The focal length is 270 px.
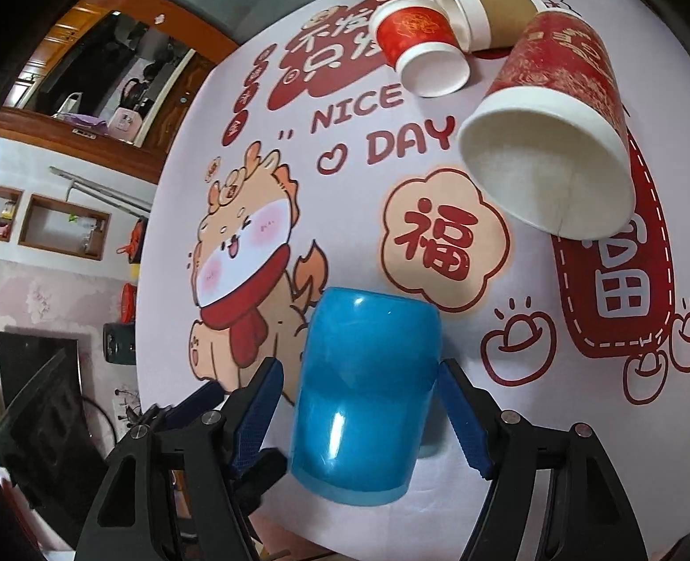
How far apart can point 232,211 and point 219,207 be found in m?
0.035

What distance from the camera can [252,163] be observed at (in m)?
0.277

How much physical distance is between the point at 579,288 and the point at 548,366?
0.047m

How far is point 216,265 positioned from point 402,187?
0.212 metres

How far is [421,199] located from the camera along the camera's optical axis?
168 mm

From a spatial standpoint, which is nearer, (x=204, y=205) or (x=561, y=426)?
(x=561, y=426)

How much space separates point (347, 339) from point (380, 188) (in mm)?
120

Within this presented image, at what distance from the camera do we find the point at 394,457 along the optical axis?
97 millimetres

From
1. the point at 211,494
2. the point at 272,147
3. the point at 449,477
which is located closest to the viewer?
the point at 211,494

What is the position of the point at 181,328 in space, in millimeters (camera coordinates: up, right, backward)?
(-59, -219, -309)

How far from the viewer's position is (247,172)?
278 millimetres

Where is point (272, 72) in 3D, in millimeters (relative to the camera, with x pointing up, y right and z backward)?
(321, -115, -317)

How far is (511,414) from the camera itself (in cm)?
6.9

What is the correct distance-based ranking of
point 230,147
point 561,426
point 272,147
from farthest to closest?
1. point 230,147
2. point 272,147
3. point 561,426

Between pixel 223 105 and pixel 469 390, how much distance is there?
1.747ft

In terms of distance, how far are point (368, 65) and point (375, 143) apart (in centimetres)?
12.0

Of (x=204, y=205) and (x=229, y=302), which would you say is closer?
(x=229, y=302)

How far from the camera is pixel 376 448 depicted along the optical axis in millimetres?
97

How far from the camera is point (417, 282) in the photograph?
0.530 feet

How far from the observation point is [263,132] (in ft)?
0.921

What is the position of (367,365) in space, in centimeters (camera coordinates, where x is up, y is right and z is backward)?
(-3.4, 0.9, -10.5)

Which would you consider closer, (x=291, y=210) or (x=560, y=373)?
(x=560, y=373)

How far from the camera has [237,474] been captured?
0.061 m
